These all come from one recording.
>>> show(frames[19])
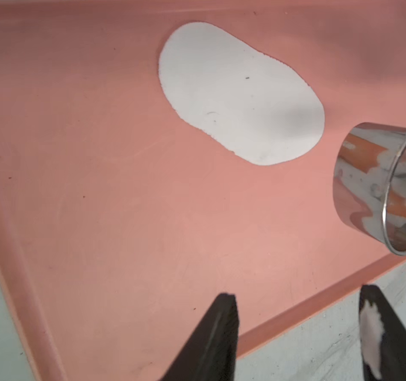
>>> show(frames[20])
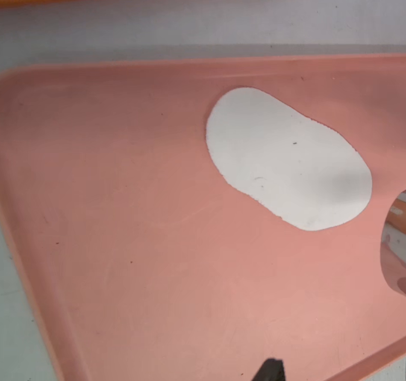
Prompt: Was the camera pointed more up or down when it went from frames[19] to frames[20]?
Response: up

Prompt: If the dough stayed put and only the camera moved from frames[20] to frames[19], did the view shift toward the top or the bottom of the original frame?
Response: the bottom

